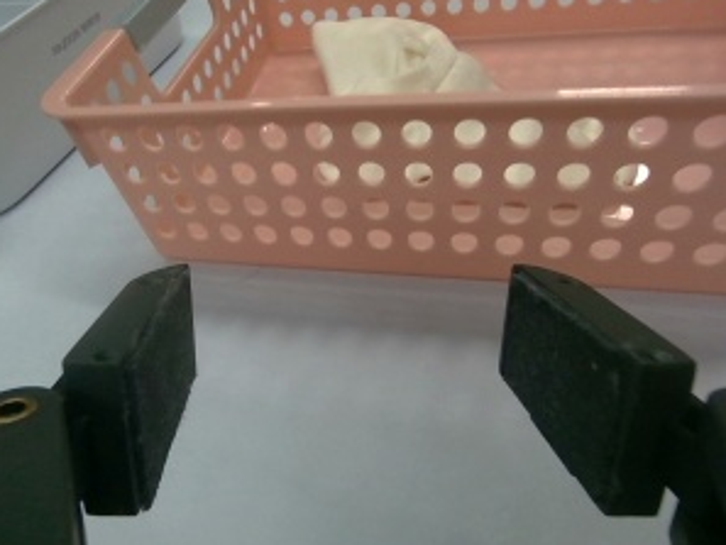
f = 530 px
From the camera, how far is the surface at 658,475?
Options: 2.9 inches | 1.5 inches | 5.6 inches

2.9 inches

What is the range offset of the surface at 311,67 behind the surface at 627,382?
Options: 22.0 inches | 10.3 inches

10.3 inches

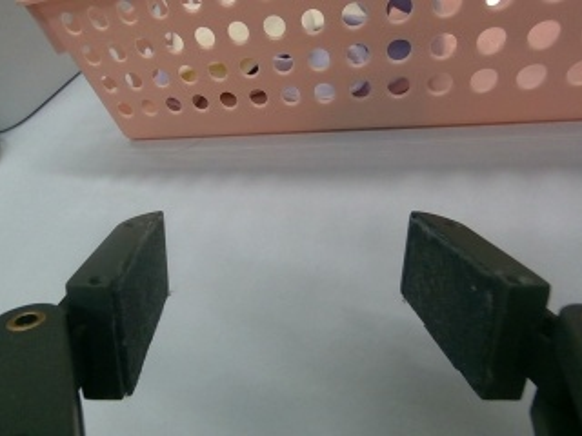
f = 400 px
From the camera, how far is the surface at 293,104?
Options: 2.5 inches | 7.0 inches | 4.1 inches | 11.7 inches

7.0 inches

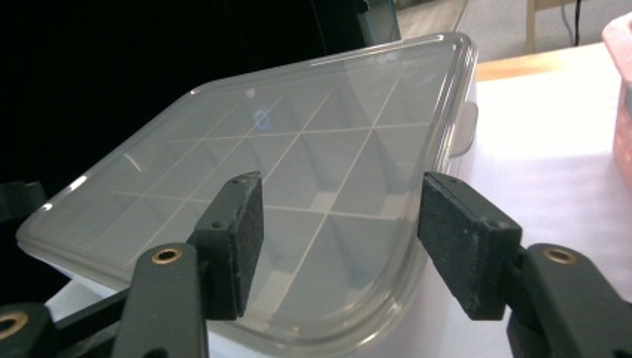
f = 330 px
From the camera, how far is the surface at 541,231?
Options: 7.2 inches | 11.9 inches | 19.7 inches

7.2 inches

